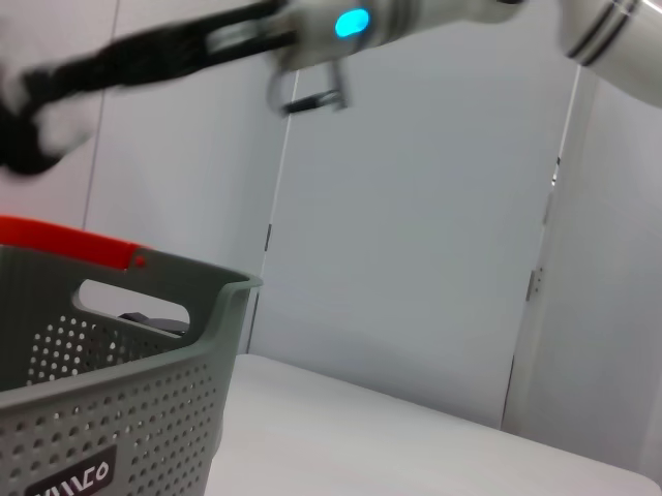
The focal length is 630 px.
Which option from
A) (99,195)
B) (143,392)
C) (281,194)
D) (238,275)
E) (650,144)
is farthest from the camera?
(281,194)

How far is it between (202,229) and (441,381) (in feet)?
1.331

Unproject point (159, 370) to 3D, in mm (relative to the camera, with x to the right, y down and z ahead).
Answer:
(-90, 64, 344)

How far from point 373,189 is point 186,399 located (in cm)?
60.6

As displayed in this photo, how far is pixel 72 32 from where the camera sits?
56.0 centimetres

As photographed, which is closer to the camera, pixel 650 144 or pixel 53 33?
pixel 53 33

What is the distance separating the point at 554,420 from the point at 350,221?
15.77 inches

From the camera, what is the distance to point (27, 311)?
527mm

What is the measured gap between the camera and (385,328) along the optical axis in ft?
3.074

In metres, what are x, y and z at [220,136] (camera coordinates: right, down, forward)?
(-0.133, -0.148, 0.807)

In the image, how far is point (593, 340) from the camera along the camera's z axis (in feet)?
2.826

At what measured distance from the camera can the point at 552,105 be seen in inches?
34.15

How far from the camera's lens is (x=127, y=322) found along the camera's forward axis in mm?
507

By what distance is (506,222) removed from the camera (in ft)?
2.908

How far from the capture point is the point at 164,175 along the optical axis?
720mm

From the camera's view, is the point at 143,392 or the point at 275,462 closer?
the point at 143,392

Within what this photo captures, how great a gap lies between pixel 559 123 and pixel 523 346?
1.024 ft

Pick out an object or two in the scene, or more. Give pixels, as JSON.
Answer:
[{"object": "bin", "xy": [124, 361]}]
